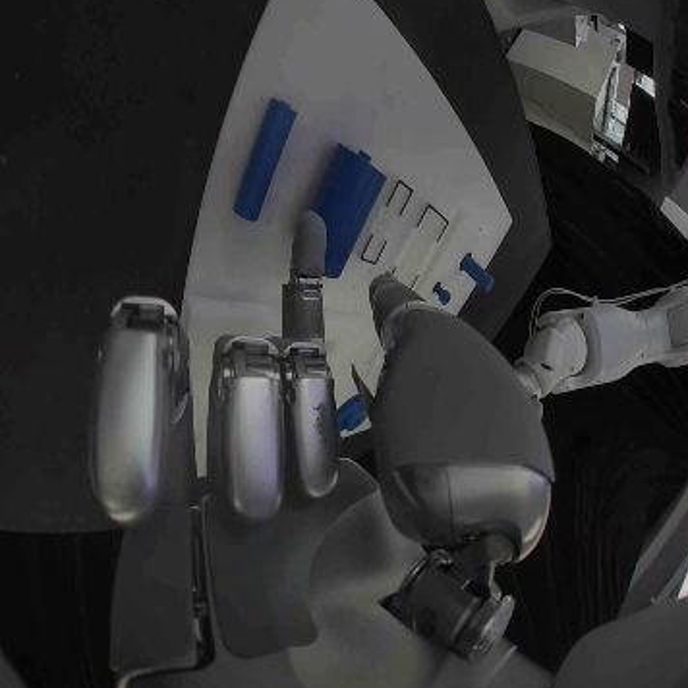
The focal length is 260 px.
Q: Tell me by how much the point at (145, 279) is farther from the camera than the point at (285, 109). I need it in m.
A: 0.024 metres
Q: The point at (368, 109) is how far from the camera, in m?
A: 0.133 metres
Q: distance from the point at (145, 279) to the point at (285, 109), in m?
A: 0.109 metres
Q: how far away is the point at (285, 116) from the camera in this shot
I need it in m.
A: 0.101 metres
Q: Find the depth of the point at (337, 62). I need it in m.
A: 0.107 metres
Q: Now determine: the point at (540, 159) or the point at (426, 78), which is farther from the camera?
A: the point at (540, 159)
